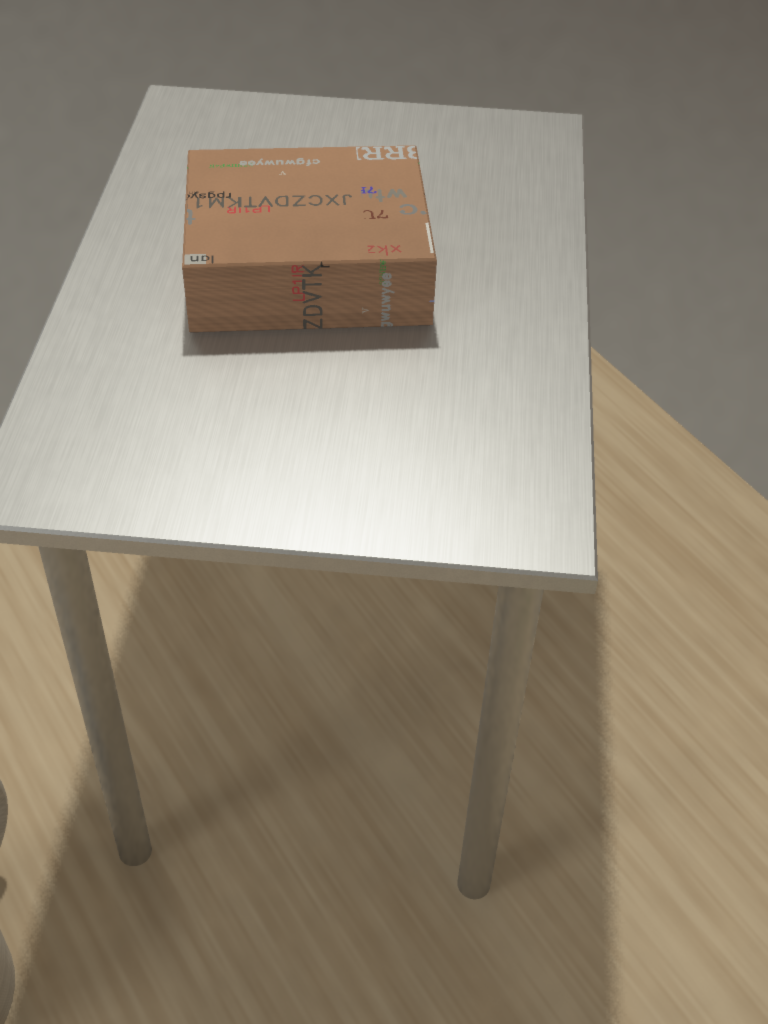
I want the one farther from the camera, the box near (307, 239) or point (227, 934). Use a full sentence.

From the camera's viewpoint, the farther of the box near (307, 239) and point (227, 934) is point (227, 934).

Of point (386, 17) and point (75, 313), which lies nearer to the camera? Use a full sentence.

Comparing how far point (386, 17) and point (75, 313) are from the camera, the nearer is point (75, 313).

At what distance from the camera does point (114, 722) appear? Use a full sentence.

In camera coordinates, point (114, 722) has a depth of 49 cm.

In terms of depth, which comes first from the camera: point (187, 357) or point (638, 21)? Use a full sentence.

Looking at point (187, 357) and point (638, 21), the camera sits closer to point (187, 357).

